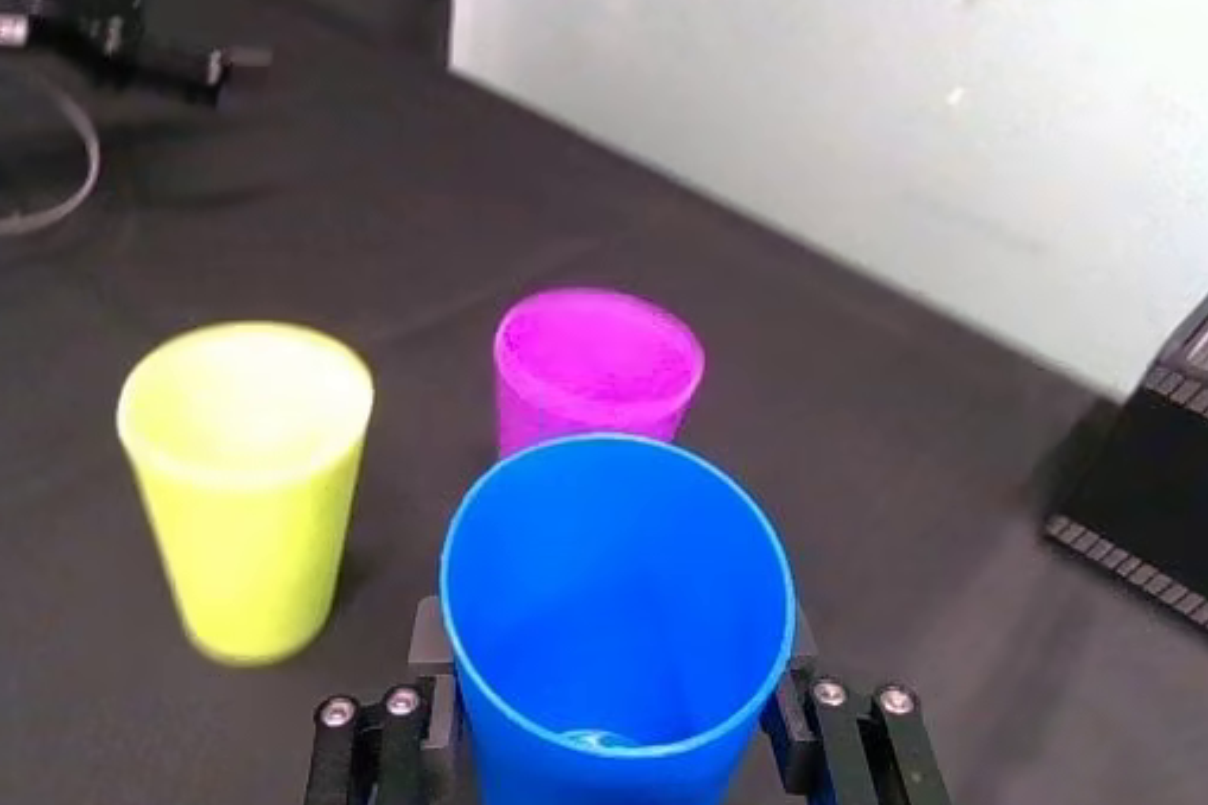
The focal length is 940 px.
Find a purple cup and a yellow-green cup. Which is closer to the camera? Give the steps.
Purple cup: pixel (589, 357), depth ≈ 32.4 cm
Yellow-green cup: pixel (240, 416), depth ≈ 27.3 cm
Depths: 27.3 < 32.4
Closer: yellow-green cup
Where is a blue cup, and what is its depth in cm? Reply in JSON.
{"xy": [615, 580], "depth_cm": 18.7}
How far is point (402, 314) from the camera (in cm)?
43.4
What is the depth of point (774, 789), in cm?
26.4
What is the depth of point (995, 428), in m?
0.429
